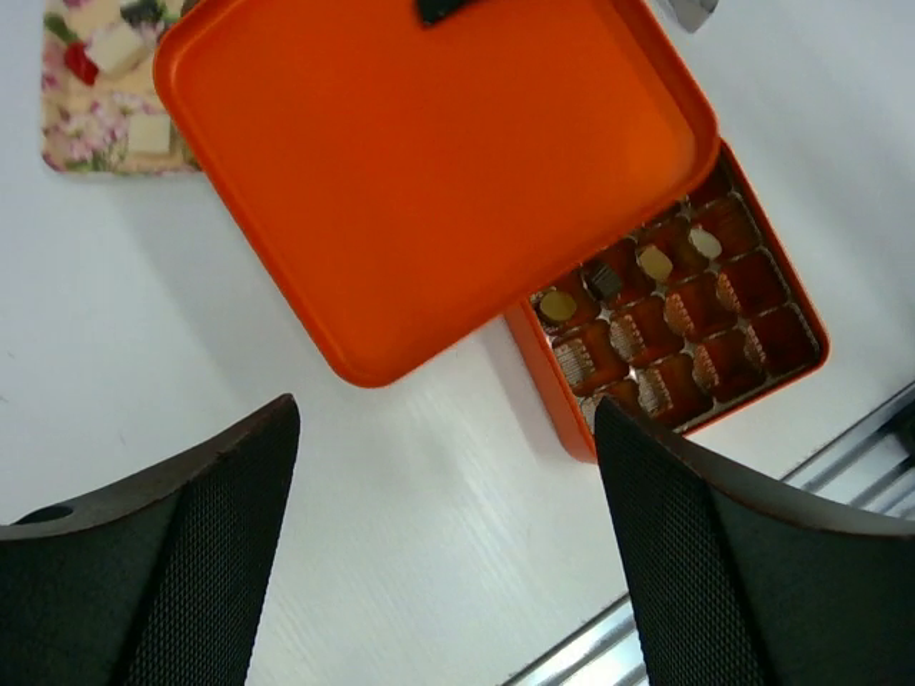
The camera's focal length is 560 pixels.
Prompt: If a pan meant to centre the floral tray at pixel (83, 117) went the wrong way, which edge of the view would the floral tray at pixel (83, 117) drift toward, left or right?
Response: left

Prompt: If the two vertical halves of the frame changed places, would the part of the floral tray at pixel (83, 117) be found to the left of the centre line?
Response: no

